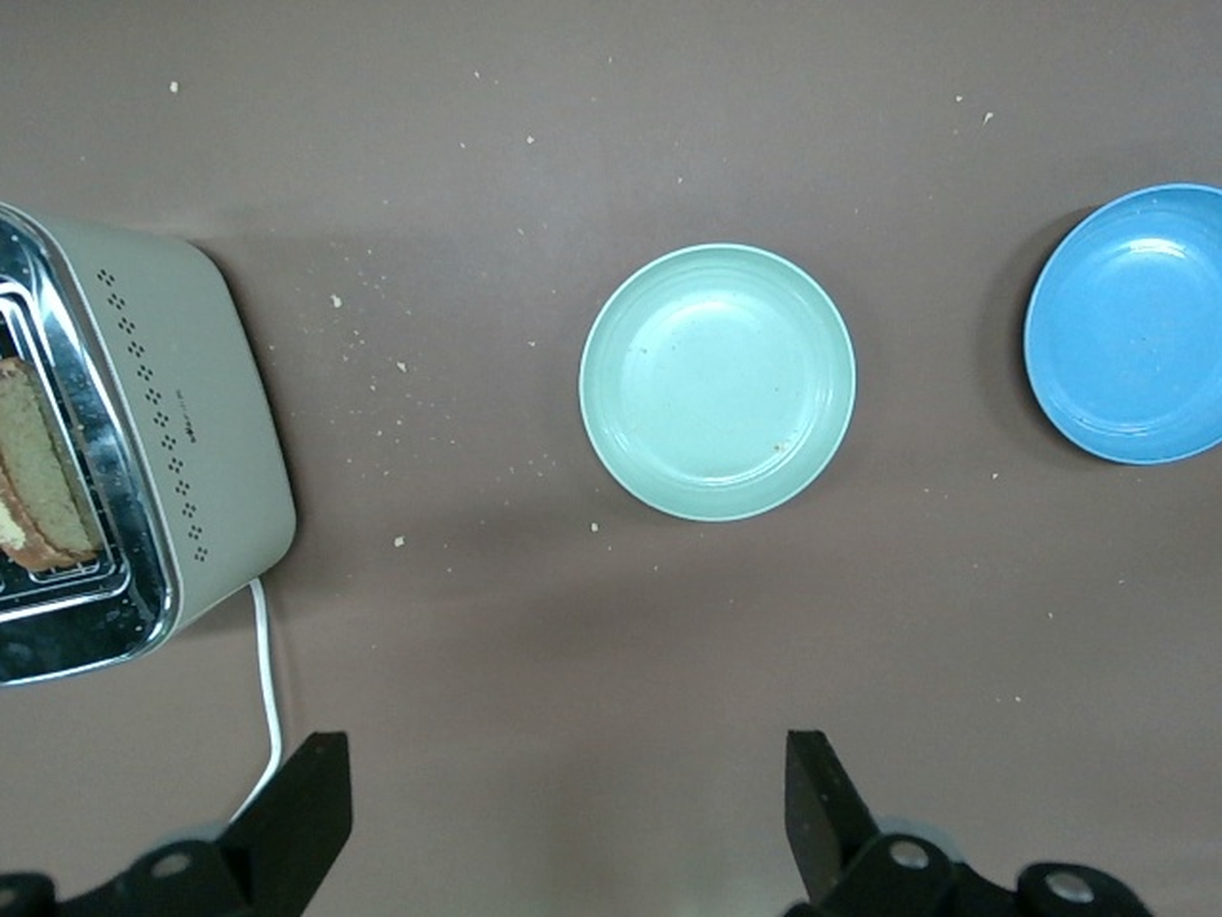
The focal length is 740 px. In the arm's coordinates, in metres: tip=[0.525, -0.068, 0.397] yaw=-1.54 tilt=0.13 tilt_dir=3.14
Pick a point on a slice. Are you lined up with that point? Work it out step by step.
Slice: pixel (48, 530)
Where the gripper would land: (604, 438)
Offset right in the image ≈ -0.264 m
Offset up in the image ≈ -0.003 m
Image right, in the arm's axes = (cos(yaw), sin(yaw)) = (cos(-1.54), sin(-1.54)) = (0.031, -1.000)
Image up, in the arm's axes = (-sin(yaw), cos(yaw)) = (1.000, 0.031)
Move = offset right × image right + offset up × image up = -0.264 × (0.031, -1.000) + (-0.003) × (1.000, 0.031) = (-0.011, 0.264) m
New position = tip + move = (0.525, -0.068) + (-0.011, 0.264) = (0.514, 0.196) m
Distance to move = √((-0.011)² + 0.264²) = 0.264 m
Lined up (within 0.02 m)? 0.264 ≥ 0.02, so no
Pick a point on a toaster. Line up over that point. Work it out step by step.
Toaster: pixel (121, 323)
Where the gripper would land: (604, 438)
Offset right in the image ≈ -0.254 m
Offset up in the image ≈ 0.093 m
Image right, in the arm's axes = (cos(yaw), sin(yaw)) = (cos(-1.54), sin(-1.54)) = (0.031, -1.000)
Image up, in the arm's axes = (-sin(yaw), cos(yaw)) = (1.000, 0.031)
Move = offset right × image right + offset up × image up = -0.254 × (0.031, -1.000) + 0.093 × (1.000, 0.031) = (0.085, 0.257) m
New position = tip + move = (0.525, -0.068) + (0.085, 0.257) = (0.610, 0.189) m
Distance to move = √(0.085² + 0.257²) = 0.271 m
Already lined up (within 0.02 m)? 0.271 ≥ 0.02, so no
